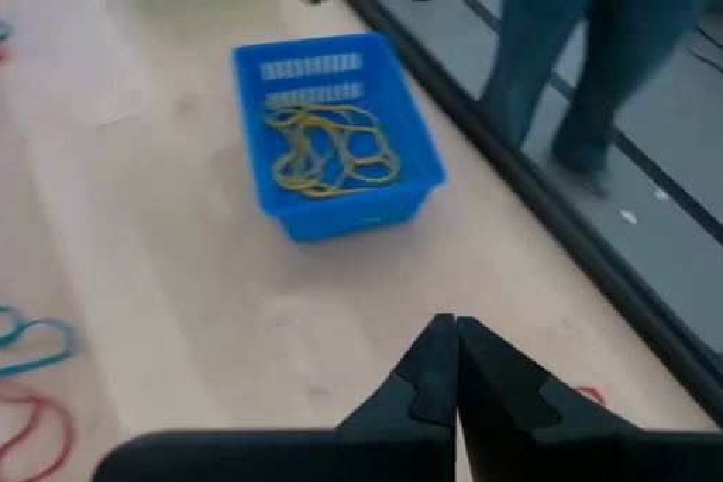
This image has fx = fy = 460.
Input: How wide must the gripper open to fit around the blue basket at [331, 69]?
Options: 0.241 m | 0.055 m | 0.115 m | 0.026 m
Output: 0.115 m
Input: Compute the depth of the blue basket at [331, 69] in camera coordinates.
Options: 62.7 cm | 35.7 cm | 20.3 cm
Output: 35.7 cm
